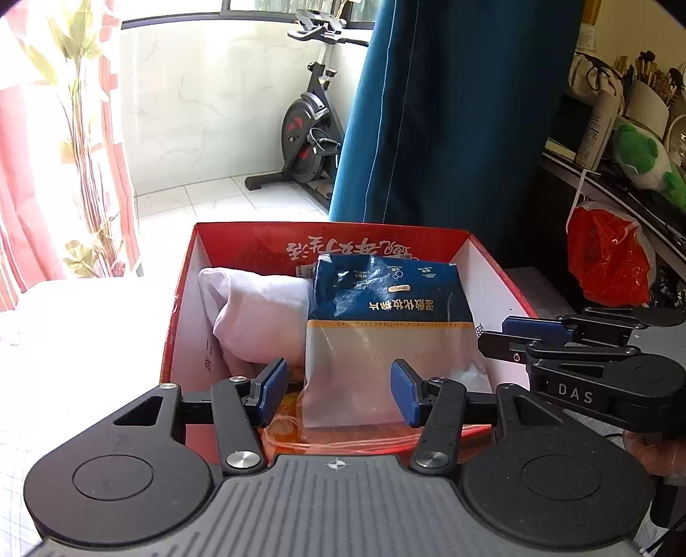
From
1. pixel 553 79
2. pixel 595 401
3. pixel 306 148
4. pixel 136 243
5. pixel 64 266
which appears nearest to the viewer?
pixel 595 401

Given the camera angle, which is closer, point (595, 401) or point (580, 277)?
point (595, 401)

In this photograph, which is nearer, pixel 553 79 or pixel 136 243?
pixel 553 79

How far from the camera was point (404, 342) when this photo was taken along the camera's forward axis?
0.252 m

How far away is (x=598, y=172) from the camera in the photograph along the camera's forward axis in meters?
0.407

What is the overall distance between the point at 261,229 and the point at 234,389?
0.227 meters

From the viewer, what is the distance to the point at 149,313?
35.6 centimetres

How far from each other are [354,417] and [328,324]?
0.244 feet

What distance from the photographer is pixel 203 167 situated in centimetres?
171.1

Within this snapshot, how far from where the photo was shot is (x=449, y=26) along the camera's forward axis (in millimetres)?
270

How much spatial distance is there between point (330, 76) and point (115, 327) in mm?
1430

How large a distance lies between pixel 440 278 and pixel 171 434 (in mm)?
261

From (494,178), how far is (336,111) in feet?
3.915

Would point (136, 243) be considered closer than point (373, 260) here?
No

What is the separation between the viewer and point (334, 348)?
241 millimetres

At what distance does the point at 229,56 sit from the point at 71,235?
147.0 centimetres

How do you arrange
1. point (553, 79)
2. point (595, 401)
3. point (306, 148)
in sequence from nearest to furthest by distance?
point (595, 401)
point (553, 79)
point (306, 148)

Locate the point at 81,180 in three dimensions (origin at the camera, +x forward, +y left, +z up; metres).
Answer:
(0.486, 0.542, 0.232)

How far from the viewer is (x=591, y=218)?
30.8 cm

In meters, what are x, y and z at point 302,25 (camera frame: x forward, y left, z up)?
(1.120, 0.166, 1.239)

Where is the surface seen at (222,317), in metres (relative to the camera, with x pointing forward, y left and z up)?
(0.222, 0.084, -0.020)

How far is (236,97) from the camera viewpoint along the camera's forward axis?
1539mm

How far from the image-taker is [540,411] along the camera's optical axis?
0.074 metres
